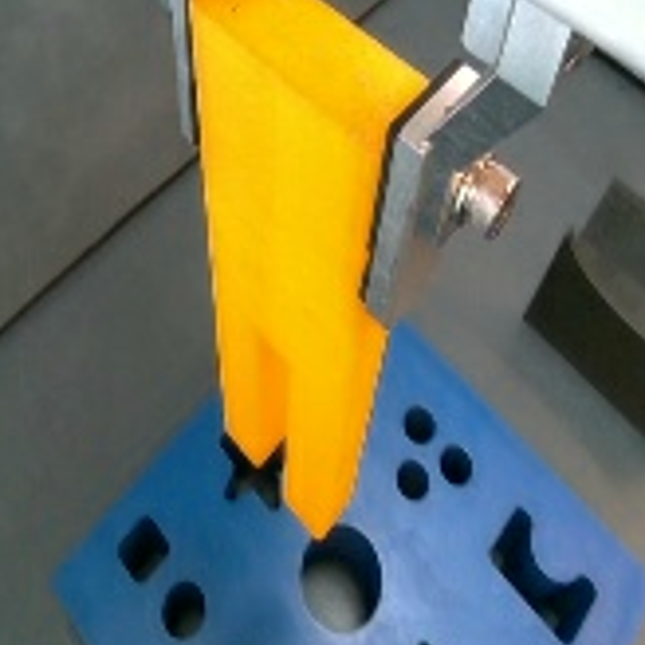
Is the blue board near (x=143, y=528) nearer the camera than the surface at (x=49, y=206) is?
yes

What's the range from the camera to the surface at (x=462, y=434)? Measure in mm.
approx. 363mm

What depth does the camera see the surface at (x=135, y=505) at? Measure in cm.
approx. 32.6cm

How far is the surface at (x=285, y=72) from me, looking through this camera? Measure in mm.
approx. 124mm

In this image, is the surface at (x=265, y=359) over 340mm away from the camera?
no

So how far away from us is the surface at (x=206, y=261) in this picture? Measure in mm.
approx. 453mm

